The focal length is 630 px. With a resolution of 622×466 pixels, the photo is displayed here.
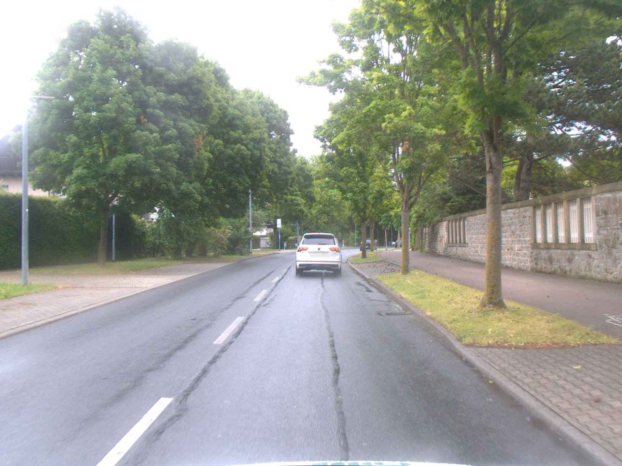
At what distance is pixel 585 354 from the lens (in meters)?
7.61

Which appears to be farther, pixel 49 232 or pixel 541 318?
pixel 49 232

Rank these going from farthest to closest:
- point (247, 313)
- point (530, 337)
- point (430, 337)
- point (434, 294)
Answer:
point (434, 294)
point (247, 313)
point (430, 337)
point (530, 337)

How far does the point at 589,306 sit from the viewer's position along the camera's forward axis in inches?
445

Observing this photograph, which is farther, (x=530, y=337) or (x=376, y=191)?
(x=376, y=191)

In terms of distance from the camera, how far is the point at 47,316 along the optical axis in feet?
38.5

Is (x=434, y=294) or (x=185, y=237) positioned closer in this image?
(x=434, y=294)

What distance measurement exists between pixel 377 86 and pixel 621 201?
24.9 ft

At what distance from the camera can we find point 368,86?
1959 centimetres

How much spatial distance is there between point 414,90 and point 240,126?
1741 centimetres

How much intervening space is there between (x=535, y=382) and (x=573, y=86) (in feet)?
69.5

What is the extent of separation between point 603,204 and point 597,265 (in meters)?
1.61

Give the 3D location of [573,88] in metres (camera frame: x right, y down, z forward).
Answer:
(10.51, -5.52, 24.84)

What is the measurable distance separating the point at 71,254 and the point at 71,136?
623cm

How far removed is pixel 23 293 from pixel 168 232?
19.6 m

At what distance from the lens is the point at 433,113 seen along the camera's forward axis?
18069 millimetres

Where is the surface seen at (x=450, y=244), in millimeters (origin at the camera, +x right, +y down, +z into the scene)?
(7796, 618, 34772)

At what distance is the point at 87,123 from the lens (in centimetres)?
2284

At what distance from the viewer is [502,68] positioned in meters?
10.2

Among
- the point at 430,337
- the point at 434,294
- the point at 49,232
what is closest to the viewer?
the point at 430,337

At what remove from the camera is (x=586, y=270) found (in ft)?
56.8

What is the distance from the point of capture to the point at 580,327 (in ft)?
29.7

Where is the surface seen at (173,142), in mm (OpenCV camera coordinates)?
(-5452, -3409, 25023)
